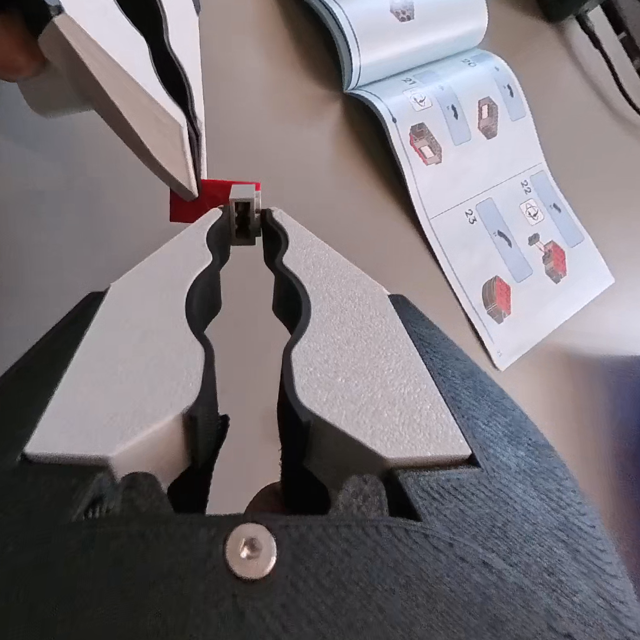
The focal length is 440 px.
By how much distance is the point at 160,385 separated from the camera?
2.91 inches

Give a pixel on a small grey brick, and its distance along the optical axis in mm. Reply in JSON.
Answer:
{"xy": [245, 213], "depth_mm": 140}

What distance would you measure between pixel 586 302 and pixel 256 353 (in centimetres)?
23.1

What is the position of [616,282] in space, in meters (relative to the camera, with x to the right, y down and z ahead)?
(0.199, -0.031, 0.338)

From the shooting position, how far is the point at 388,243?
259 millimetres

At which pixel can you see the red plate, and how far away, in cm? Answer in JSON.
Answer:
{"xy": [189, 204], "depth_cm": 14.6}

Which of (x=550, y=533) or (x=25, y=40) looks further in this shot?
(x=25, y=40)

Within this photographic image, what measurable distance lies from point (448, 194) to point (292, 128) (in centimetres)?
10.6

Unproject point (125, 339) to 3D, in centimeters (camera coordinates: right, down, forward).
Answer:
(-3.8, 0.3, 8.0)

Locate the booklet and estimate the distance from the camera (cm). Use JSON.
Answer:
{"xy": [435, 81], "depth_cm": 27.4}

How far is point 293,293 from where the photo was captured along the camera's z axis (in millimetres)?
101

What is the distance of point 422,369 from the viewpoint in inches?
3.36

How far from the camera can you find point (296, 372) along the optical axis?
0.081 metres

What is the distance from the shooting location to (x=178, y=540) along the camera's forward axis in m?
0.054

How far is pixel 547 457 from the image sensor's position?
3.00 inches

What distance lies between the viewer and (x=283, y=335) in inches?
8.79

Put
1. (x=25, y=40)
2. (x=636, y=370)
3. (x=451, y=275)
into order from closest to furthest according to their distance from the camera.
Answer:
(x=25, y=40), (x=451, y=275), (x=636, y=370)

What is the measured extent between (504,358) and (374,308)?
21.0cm

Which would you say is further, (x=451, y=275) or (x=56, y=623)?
(x=451, y=275)

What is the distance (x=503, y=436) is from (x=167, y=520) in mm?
52
